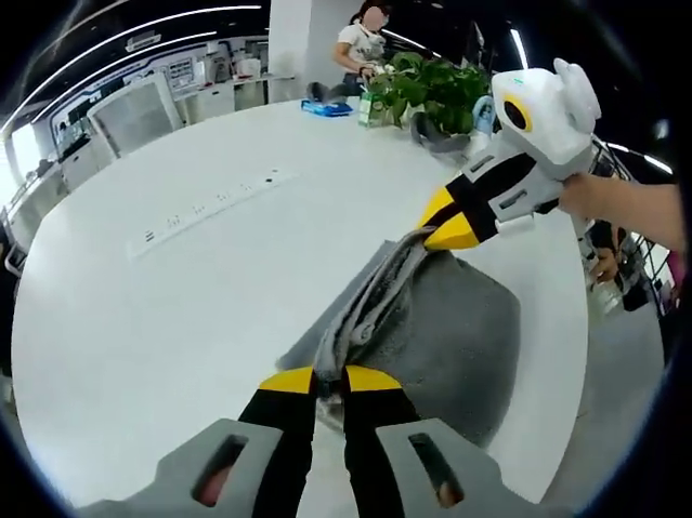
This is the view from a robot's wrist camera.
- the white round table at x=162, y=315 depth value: 16.6 cm
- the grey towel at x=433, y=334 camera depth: 18.1 cm
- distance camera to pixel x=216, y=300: 18.9 cm
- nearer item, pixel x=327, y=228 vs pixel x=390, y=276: Pixel x=390, y=276
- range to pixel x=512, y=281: 25.3 cm
